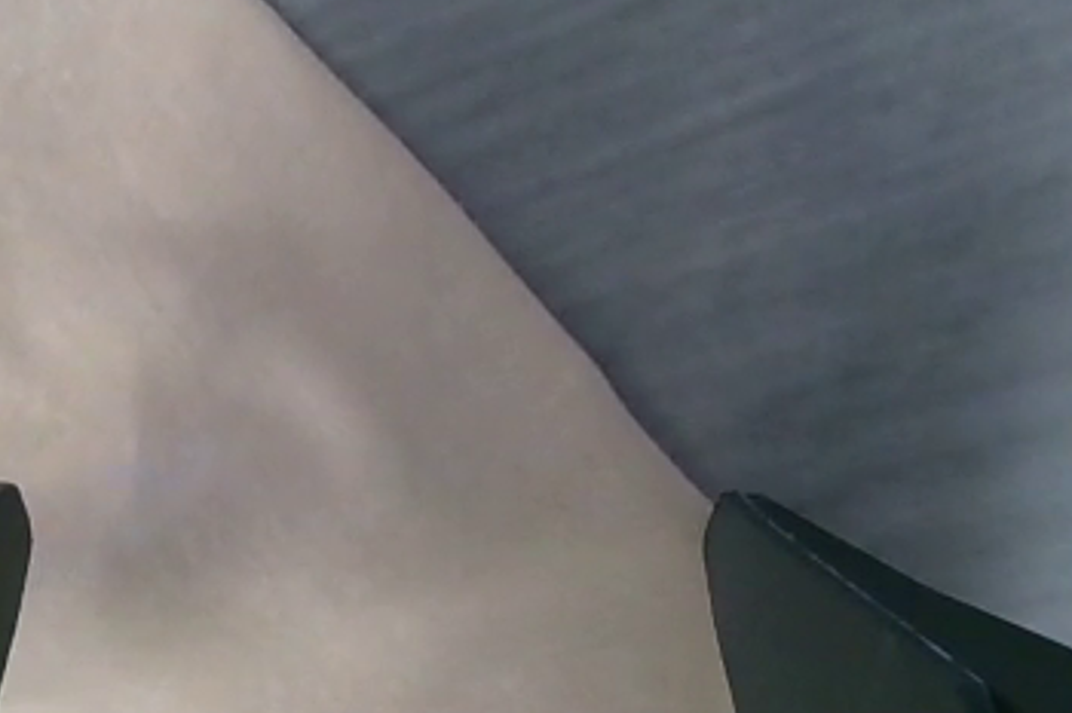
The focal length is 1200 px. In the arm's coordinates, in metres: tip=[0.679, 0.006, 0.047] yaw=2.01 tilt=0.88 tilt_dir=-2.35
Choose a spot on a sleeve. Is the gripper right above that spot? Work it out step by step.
Sleeve: at (163, 399)
Spot straight below the gripper: (420, 484)
Offset right in the picture: about -0.041 m
Offset up in the picture: about 0.011 m
Picture right, in the arm's axes = (cos(yaw), sin(yaw)) = (cos(2.01), sin(2.01)) = (-0.425, 0.905)
Picture up, in the arm's axes = (-sin(yaw), cos(yaw)) = (-0.905, -0.425)
Move = offset right * picture right + offset up * picture up = -0.041 * (-0.425, 0.905) + 0.011 * (-0.905, -0.425) = (0.007, -0.042) m
New position = tip + move = (0.679, 0.006) + (0.007, -0.042) = (0.686, -0.036) m
Length of the move = sqrt(0.007^2 + (-0.042)^2) = 0.043 m
Lined up (within 0.02 m)? 0.043 >= 0.02, so no
